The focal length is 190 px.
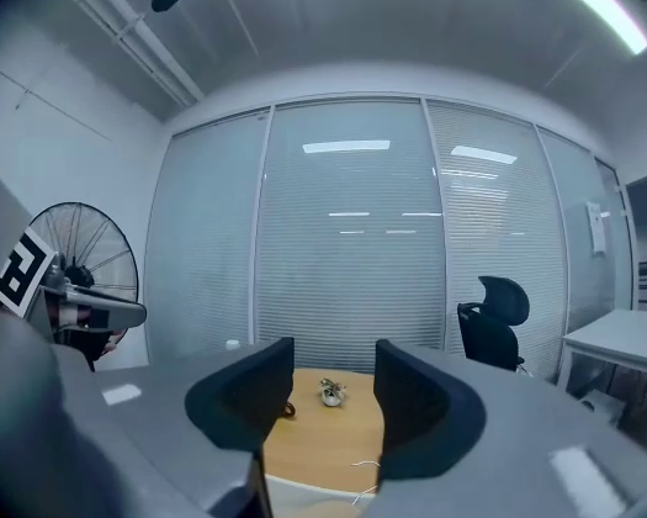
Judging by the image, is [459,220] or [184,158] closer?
[459,220]

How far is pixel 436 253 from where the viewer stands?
0.864 meters

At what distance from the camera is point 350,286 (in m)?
0.935

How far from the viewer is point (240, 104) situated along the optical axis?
1.199m

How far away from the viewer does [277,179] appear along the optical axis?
1.065 metres

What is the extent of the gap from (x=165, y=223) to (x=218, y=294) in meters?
0.781

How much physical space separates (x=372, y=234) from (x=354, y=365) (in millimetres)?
691

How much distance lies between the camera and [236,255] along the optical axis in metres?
1.070

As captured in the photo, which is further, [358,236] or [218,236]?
[218,236]

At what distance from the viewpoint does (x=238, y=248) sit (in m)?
1.071

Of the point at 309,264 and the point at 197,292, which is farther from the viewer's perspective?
the point at 197,292

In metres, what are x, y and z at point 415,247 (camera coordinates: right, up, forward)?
(0.474, 0.058, 0.888)

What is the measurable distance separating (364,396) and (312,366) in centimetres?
45.7

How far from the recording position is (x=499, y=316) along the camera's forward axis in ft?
1.598

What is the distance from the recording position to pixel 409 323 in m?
0.863

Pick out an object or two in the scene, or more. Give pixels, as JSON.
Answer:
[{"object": "hook", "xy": [364, 465]}]

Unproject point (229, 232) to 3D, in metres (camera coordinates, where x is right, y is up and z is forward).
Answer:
(-0.581, 0.160, 1.093)

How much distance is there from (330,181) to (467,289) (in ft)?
3.118
